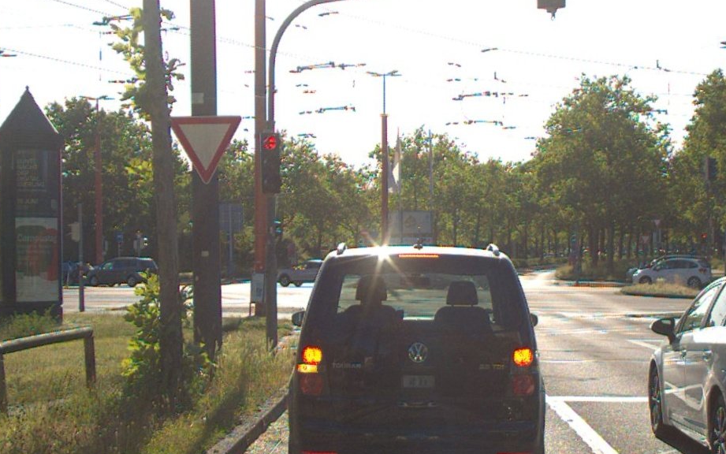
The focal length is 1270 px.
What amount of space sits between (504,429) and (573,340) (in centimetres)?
1980

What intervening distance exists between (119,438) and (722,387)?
4.39 metres

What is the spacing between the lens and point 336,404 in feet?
26.3

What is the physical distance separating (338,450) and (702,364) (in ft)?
10.5

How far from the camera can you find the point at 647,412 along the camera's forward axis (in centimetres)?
1340

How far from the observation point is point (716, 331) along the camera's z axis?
31.4ft

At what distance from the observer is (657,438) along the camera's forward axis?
11.3m

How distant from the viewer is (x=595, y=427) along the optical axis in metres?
11.9

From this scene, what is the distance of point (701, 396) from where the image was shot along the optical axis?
9764 millimetres

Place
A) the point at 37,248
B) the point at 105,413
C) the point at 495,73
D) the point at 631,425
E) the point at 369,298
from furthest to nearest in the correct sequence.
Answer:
the point at 495,73, the point at 37,248, the point at 631,425, the point at 105,413, the point at 369,298

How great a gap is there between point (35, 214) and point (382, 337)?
77.4ft

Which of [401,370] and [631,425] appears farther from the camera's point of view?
[631,425]

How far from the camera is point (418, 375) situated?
26.2ft

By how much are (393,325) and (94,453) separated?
7.99ft

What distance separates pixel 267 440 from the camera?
1116 centimetres

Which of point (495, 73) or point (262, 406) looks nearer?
point (262, 406)

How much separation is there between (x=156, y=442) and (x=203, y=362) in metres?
3.38

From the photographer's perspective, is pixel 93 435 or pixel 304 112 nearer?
pixel 93 435

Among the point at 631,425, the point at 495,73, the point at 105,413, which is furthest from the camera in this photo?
the point at 495,73

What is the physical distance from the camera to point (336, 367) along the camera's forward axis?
316 inches

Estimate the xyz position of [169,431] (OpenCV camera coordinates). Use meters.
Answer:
(-1.56, 1.57, 10.30)

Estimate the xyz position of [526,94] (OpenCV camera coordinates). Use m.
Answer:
(5.22, -4.02, 40.61)

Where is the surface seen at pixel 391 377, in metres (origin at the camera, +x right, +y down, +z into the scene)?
(0.18, 0.91, 8.03)
